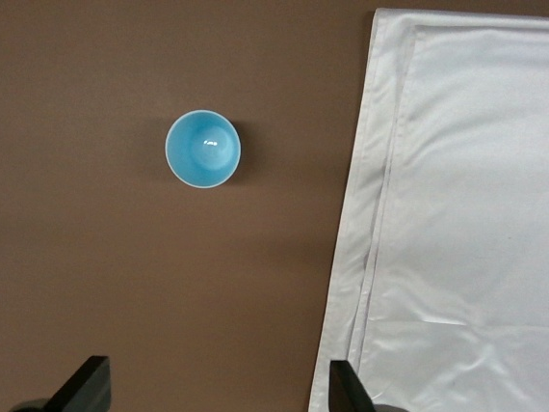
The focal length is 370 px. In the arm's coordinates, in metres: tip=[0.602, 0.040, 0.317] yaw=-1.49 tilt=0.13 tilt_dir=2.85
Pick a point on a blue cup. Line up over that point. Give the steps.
Blue cup: pixel (203, 144)
Going straight down, the gripper lands at: (247, 231)
Gap right in the picture ≈ -0.050 m
Gap up in the picture ≈ 0.108 m
Picture right, in the arm's axes = (cos(yaw), sin(yaw)) = (cos(-1.49), sin(-1.49)) = (0.081, -0.997)
Picture up, in the arm's axes = (-sin(yaw), cos(yaw)) = (0.997, 0.081)
Move = gap right × picture right + gap up × picture up = -0.050 × (0.081, -0.997) + 0.108 × (0.997, 0.081) = (0.104, 0.059) m
Target = tip + move = (0.602, 0.040) + (0.104, 0.059) = (0.706, 0.099) m
Length of the move = √(0.104² + 0.059²) = 0.120 m
Lined up to begin with (within 0.02 m)? 0.120 ≥ 0.02, so no
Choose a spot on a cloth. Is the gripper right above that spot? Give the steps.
Cloth: pixel (436, 315)
Going straight down, the gripper lands at: (247, 231)
Gap right in the picture ≈ 0.248 m
Gap up in the picture ≈ -0.118 m
Picture right, in the arm's axes = (cos(yaw), sin(yaw)) = (cos(-1.49), sin(-1.49)) = (0.081, -0.997)
Picture up, in the arm's axes = (-sin(yaw), cos(yaw)) = (0.997, 0.081)
Move = gap right × picture right + gap up × picture up = 0.248 × (0.081, -0.997) + (-0.118) × (0.997, 0.081) = (-0.098, -0.257) m
Target = tip + move = (0.602, 0.040) + (-0.098, -0.257) = (0.504, -0.217) m
Length of the move = √((-0.098)² + (-0.257)²) = 0.275 m
Lined up (within 0.02 m)? 0.275 ≥ 0.02, so no
